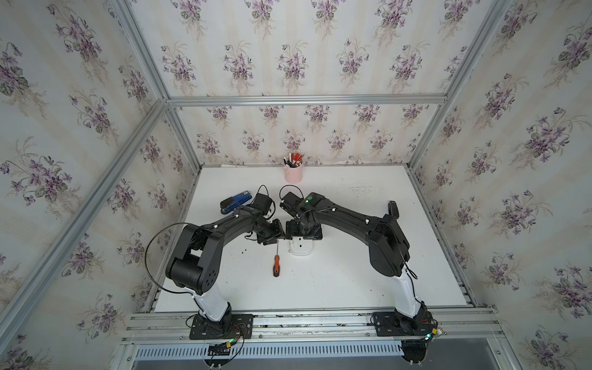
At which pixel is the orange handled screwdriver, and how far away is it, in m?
(276, 268), 0.853 m
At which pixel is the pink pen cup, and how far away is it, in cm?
(294, 175), 114.8 cm
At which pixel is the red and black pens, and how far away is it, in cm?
(294, 161), 111.1 cm
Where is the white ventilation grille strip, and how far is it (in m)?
(394, 348), 0.715 m
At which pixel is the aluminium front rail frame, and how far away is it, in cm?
(463, 326), 76.1 cm
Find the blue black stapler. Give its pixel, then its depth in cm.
(228, 203), 101.8 cm
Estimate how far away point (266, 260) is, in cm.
89.4
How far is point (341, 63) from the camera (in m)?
0.890
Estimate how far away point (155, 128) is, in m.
0.857
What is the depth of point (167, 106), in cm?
94.3
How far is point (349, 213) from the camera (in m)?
0.590
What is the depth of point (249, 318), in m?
0.758
